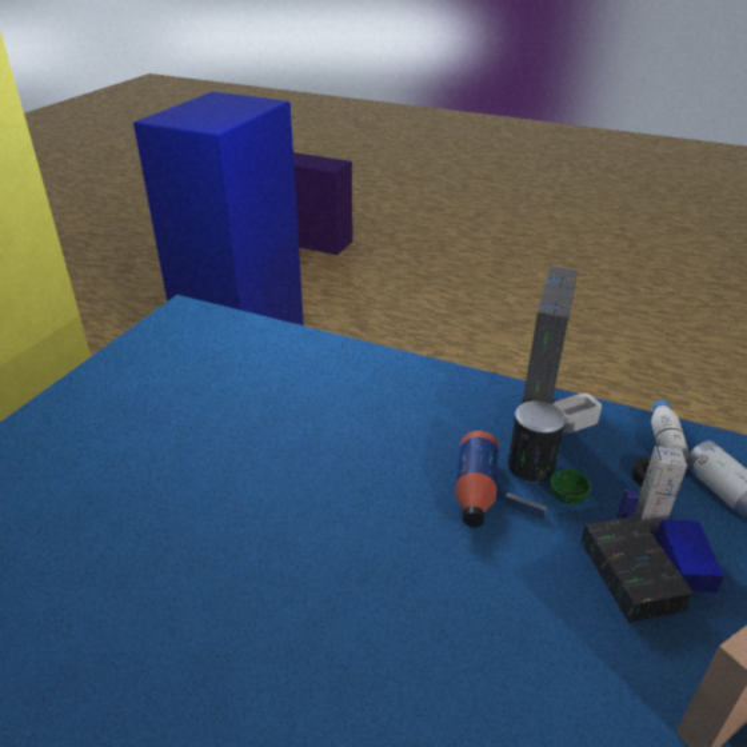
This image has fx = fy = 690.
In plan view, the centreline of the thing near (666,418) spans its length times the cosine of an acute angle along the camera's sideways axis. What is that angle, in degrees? around 81°
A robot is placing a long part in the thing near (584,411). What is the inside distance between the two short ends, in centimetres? around 6.3 cm
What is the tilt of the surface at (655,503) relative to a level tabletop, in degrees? around 90°
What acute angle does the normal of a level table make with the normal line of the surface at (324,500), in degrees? around 0°
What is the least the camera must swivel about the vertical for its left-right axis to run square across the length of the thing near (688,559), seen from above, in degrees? around 2°
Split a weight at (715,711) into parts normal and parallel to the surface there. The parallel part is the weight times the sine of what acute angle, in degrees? around 90°
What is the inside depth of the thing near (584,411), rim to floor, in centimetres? around 2.4 cm
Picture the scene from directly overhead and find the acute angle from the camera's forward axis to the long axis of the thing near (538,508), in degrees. around 61°
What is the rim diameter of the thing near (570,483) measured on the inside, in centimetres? around 5.4 cm
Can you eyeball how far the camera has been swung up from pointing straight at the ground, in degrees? around 55°
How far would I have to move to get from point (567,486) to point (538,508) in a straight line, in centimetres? around 8.6 cm
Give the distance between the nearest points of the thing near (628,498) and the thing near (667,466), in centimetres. around 0.8 cm
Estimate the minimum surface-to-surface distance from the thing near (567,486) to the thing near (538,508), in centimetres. around 3.8 cm
